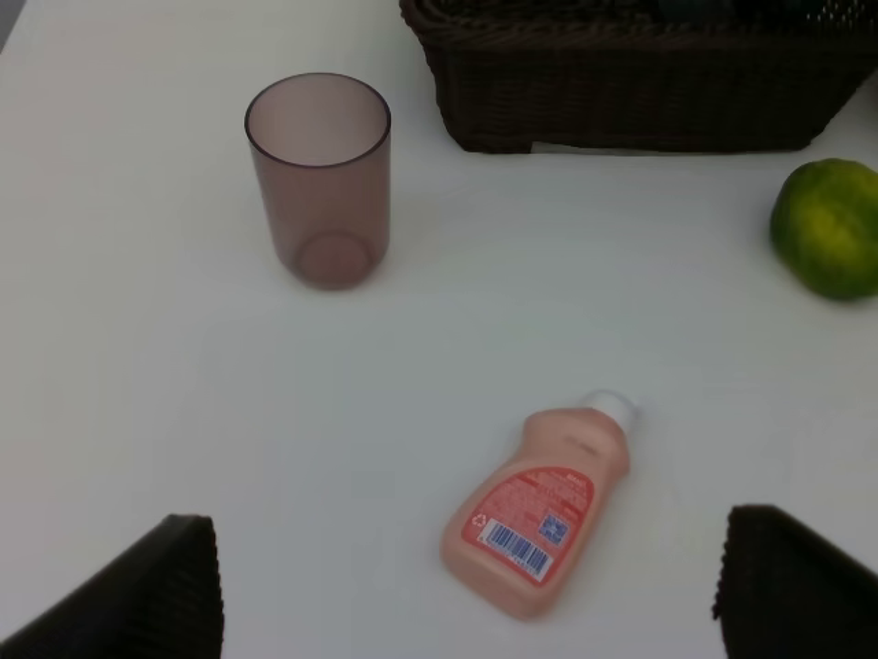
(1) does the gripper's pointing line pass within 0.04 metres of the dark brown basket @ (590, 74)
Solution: No.
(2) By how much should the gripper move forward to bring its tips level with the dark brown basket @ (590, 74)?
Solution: Roughly 38.7 centimetres.
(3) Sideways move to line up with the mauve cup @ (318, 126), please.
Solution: It's 6.8 centimetres to the left.
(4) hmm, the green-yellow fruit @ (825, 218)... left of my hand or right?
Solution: Confirmed: right.
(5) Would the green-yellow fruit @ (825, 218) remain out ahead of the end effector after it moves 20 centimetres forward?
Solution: Yes.
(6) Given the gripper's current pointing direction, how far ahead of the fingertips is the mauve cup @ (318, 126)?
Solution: Still 34.3 centimetres.
